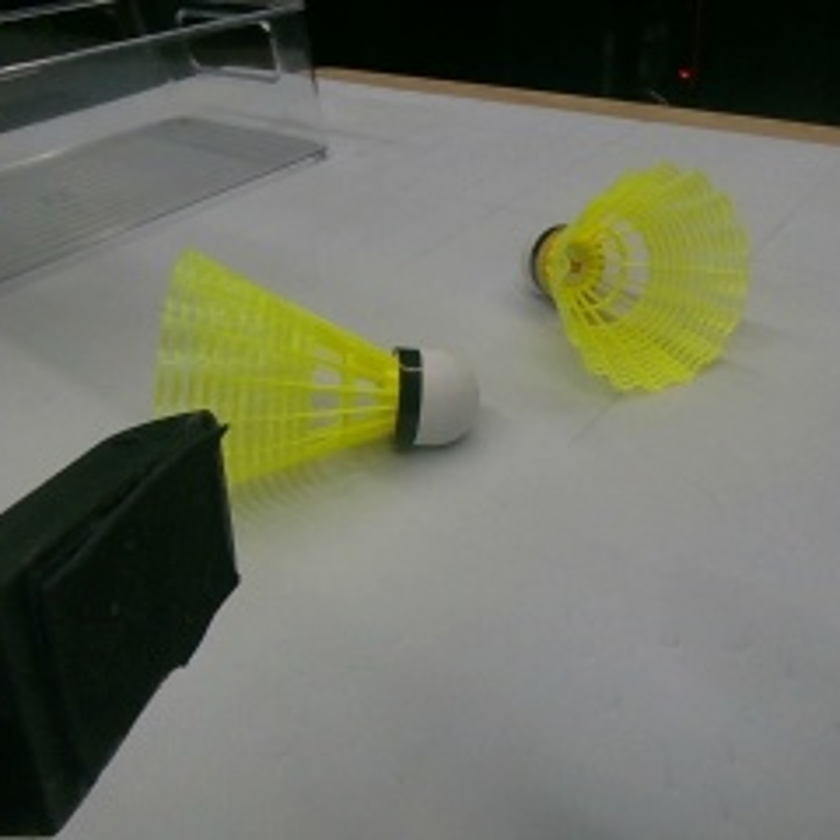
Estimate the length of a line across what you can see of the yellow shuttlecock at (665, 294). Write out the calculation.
Real span: about 6.1 cm
Endpoints: (595, 196), (711, 358)
Span in pixels = sqrt((711 - 595)^2 + (358 - 196)^2) = 199 px
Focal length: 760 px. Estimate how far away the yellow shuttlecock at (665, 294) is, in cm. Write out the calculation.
Depth = focal length * real span / span in pixels = 760 * 6.1 / 199 = 23.3 cm
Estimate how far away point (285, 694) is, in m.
0.154
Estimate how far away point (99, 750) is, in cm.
6.4
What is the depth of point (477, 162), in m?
0.404
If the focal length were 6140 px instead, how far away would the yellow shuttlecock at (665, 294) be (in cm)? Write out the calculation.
Depth = focal length * real span / span in pixels = 6140 * 6.1 / 199 = 188.2 cm
